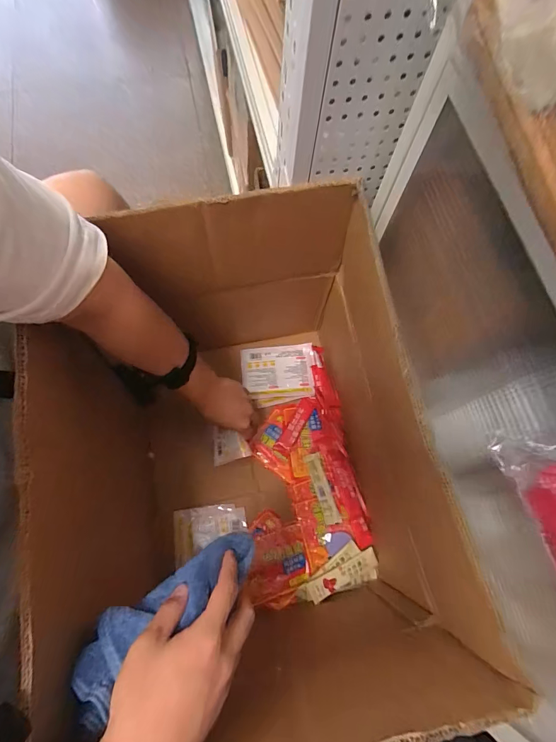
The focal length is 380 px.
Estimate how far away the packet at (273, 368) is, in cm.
79.1
